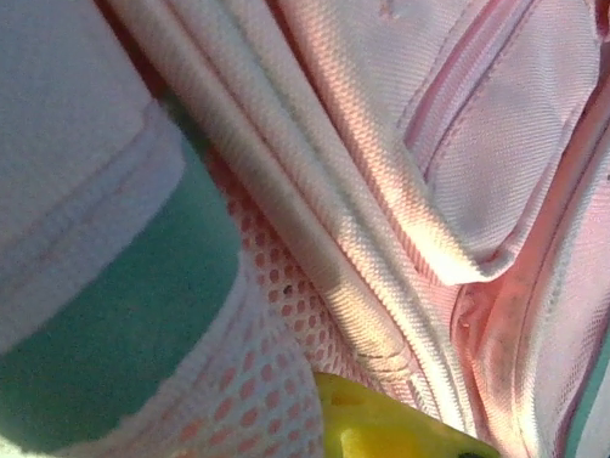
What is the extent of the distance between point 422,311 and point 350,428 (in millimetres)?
49

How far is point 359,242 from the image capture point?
0.099m

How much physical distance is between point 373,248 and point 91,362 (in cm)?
6.4

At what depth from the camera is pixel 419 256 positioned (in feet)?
0.391

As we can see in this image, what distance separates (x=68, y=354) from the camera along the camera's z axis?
2.02 inches

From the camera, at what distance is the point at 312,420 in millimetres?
63

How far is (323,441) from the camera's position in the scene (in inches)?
2.51

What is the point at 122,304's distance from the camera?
0.175 ft

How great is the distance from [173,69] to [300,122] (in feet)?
0.082

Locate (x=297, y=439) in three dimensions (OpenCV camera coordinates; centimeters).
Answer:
(-0.1, 2.7, 6.0)

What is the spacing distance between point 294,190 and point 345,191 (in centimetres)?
1.1

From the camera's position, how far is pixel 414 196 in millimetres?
108

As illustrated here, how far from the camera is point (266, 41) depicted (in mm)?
82

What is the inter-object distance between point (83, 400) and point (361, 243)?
6.2 cm

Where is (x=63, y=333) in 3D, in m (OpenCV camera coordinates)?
(-0.027, 0.011, 0.051)

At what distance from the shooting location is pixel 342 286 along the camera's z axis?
0.333 ft

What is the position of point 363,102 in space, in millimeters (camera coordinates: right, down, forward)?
(12, -26, 97)
